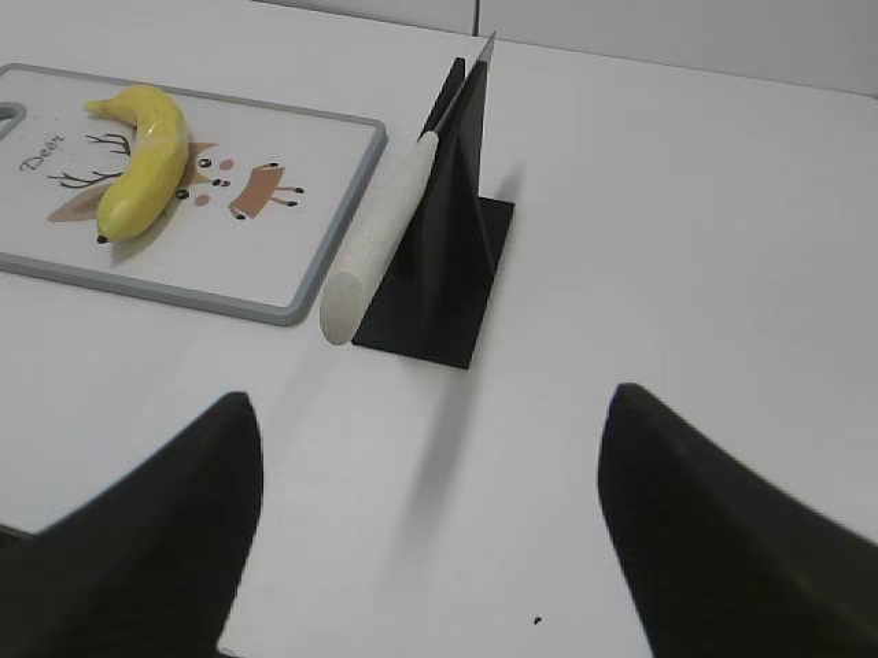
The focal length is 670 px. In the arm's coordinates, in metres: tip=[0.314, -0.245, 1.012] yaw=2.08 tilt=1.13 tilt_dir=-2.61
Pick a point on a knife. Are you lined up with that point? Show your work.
Knife: at (377, 247)
Where the gripper would land, going straight down: below the image
Gap right in the image ≈ -0.026 m
Gap up in the image ≈ 0.144 m
Image right, in the arm's axes = (cos(yaw), sin(yaw)) = (cos(2.08), sin(2.08)) = (-0.487, 0.873)
Image up, in the arm's axes = (-sin(yaw), cos(yaw)) = (-0.873, -0.487)
Move = gap right * image right + gap up * image up = -0.026 * (-0.487, 0.873) + 0.144 * (-0.873, -0.487) = (-0.113, -0.093) m
Goal = tip + move = (0.314, -0.245) + (-0.113, -0.093) = (0.201, -0.338) m
Distance to move = sqrt((-0.113)^2 + (-0.093)^2) = 0.146 m
Lined up (within 0.02 m)? 0.146 >= 0.02, so no
